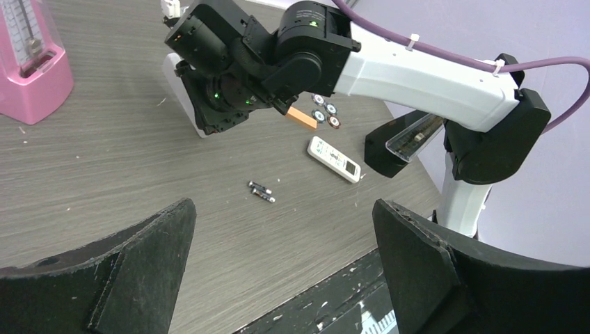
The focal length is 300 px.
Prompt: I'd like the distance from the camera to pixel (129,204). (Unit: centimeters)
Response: Approx. 39.7cm.

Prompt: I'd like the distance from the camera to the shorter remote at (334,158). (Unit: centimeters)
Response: Approx. 63.9cm.

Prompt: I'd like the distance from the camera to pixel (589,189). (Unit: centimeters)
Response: Approx. 65.2cm.

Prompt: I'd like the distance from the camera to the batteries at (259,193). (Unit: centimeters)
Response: Approx. 51.2cm.

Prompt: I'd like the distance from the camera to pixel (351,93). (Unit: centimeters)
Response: Approx. 30.2cm.

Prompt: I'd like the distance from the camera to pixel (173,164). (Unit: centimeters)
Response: Approx. 45.9cm.

